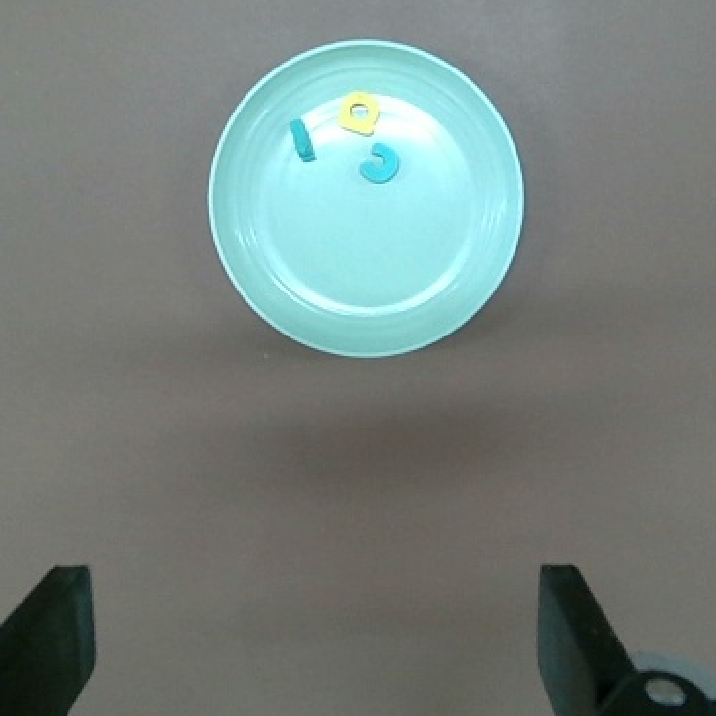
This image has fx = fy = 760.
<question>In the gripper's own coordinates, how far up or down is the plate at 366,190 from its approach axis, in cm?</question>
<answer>up: 10.1</answer>
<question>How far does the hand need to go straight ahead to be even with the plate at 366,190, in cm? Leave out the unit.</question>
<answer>34.0</answer>
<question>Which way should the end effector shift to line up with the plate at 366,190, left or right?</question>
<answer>right</answer>
